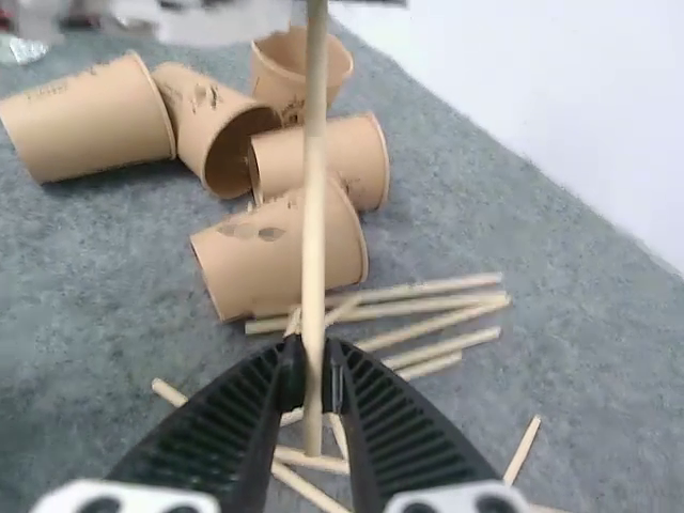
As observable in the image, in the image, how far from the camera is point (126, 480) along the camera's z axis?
0.076m

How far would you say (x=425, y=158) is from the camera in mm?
472

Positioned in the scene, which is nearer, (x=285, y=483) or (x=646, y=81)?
(x=285, y=483)

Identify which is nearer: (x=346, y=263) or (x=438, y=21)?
(x=346, y=263)

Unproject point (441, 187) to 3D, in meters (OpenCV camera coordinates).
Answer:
(0.084, -0.065, 0.452)

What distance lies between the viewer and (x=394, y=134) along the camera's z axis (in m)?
0.487

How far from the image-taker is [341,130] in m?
0.364

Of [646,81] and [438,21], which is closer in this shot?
[646,81]

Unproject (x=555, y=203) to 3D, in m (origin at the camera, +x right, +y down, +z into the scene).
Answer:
(0.201, -0.053, 0.480)

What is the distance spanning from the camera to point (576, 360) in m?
0.365

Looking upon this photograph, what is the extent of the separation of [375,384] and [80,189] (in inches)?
11.72

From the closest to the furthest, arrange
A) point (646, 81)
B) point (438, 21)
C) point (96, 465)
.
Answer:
point (96, 465) → point (646, 81) → point (438, 21)

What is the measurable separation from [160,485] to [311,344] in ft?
0.192

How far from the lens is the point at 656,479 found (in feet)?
1.066

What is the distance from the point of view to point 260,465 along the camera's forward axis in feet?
0.304

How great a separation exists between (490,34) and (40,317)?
482 mm

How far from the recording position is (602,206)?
0.508 meters

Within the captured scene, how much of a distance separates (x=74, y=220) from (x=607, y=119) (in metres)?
0.470

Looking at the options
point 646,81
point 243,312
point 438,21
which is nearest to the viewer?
point 243,312

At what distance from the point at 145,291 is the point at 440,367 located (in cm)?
19.5

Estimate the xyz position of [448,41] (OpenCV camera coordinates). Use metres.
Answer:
(0.107, -0.242, 0.542)

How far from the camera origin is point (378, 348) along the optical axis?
31.8 centimetres

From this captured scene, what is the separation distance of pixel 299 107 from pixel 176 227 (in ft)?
0.429
